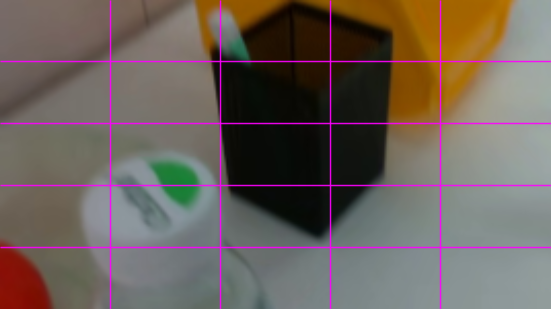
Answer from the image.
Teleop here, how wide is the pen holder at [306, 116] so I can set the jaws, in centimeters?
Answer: roughly 9.7 cm
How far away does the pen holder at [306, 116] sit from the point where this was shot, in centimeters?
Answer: roughly 32.4 cm
